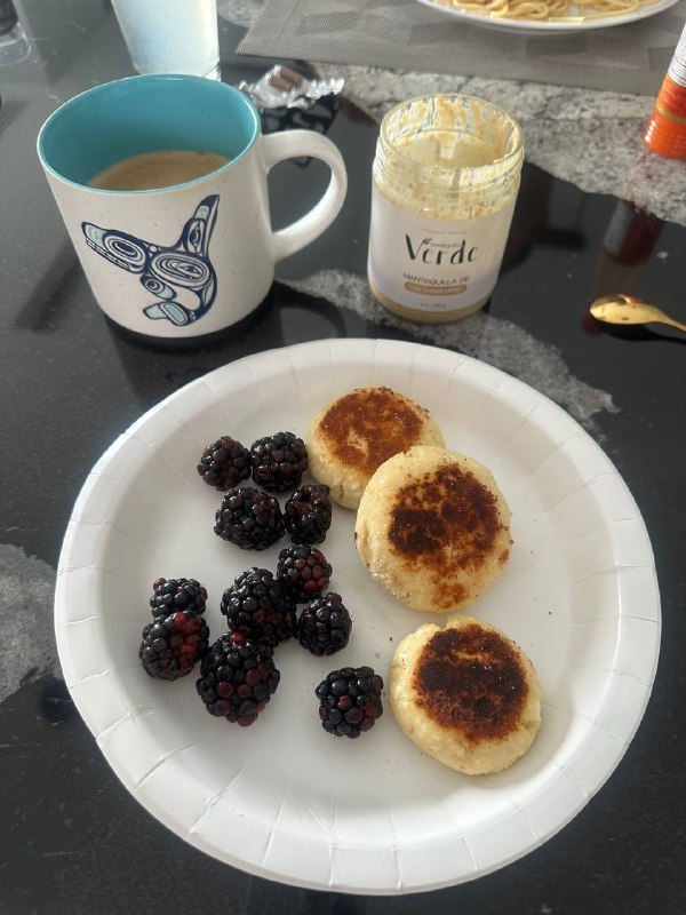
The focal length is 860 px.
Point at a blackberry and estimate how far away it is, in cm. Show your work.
Pixel: (237, 678)
Edge pixels: (233, 722), (240, 635)
Span in pixels = √((240 − 233)² + (722 − 635)²) = 87 px
Real span ≈ 3.0 cm
Distance from the camera = focal length × real span / span in pixels = 860 × 3.0 / 87 = 29.7 cm
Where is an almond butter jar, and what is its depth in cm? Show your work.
Pixel: (443, 205)
Edge pixels: (422, 319), (461, 95)
Span in pixels = √((461 − 422)² + (319 − 95)²) = 227 px
Real span ≈ 10.0 cm
Distance from the camera = focal length × real span / span in pixels = 860 × 10.0 / 227 = 37.9 cm
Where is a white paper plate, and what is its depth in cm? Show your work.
Pixel: (288, 752)
Edge pixels: (60, 628), (659, 637)
Span in pixels = √((659 − 60)² + (637 − 628)²) = 599 px
Real span ≈ 21.6 cm
Distance from the camera = focal length × real span / span in pixels = 860 × 21.6 / 599 = 31.0 cm
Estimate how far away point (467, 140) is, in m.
0.399
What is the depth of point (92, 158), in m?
0.382
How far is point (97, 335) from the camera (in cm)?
41.4
